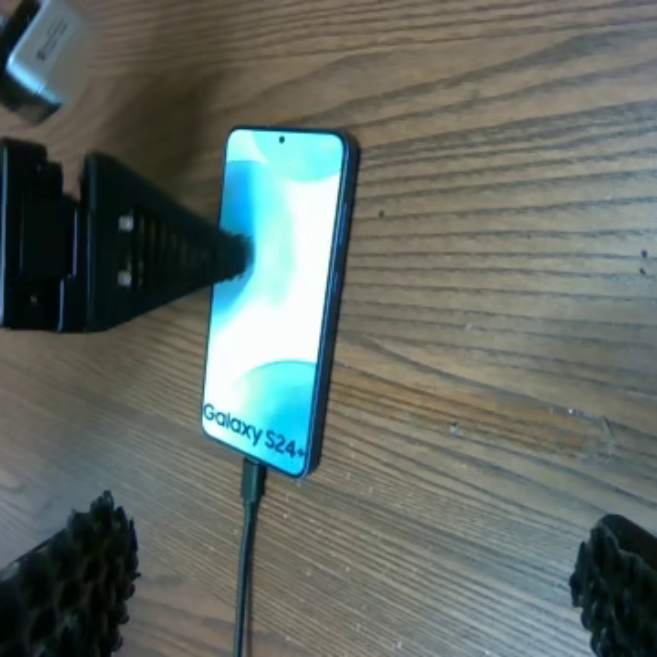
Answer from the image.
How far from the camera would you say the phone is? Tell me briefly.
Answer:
Maybe 10.9 inches.
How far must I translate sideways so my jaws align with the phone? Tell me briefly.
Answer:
Something like 1.8 inches to the left.
